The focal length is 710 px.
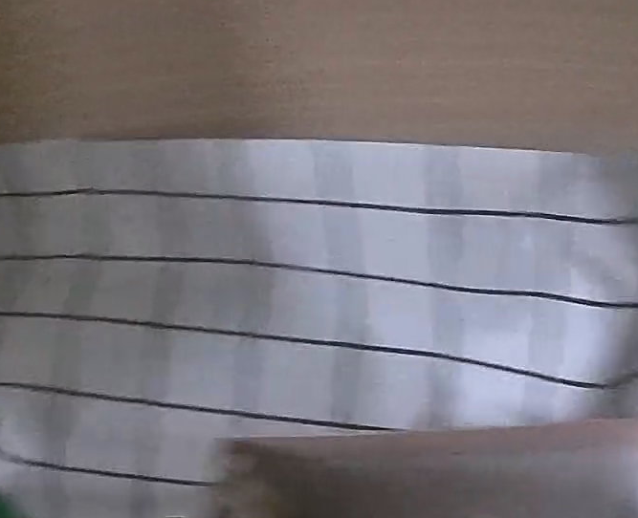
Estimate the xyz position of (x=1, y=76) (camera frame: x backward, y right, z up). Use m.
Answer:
(-0.342, -0.164, 0.101)

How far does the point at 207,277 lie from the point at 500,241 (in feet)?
0.48

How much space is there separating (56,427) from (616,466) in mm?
270

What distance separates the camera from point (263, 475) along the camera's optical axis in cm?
28.2

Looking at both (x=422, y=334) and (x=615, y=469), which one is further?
(x=422, y=334)

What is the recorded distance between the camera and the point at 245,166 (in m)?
0.32

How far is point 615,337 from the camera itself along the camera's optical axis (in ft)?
0.97

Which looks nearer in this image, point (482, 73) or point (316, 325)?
point (482, 73)

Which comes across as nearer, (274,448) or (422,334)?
(274,448)

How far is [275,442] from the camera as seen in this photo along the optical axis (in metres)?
0.29

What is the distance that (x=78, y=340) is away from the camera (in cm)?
34.6

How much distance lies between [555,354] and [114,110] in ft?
0.78

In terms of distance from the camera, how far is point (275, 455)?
28.7 cm

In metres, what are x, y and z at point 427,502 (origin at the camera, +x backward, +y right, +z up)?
(-0.296, 0.048, -0.105)

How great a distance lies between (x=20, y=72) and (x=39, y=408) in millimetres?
175

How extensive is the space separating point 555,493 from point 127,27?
28.9 centimetres

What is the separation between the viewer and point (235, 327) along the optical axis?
346mm

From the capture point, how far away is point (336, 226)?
0.32 m

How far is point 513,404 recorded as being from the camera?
0.32 meters

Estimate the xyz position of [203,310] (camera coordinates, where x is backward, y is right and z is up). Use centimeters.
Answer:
(-35.0, -5.7, -2.5)

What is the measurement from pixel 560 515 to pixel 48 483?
0.824ft
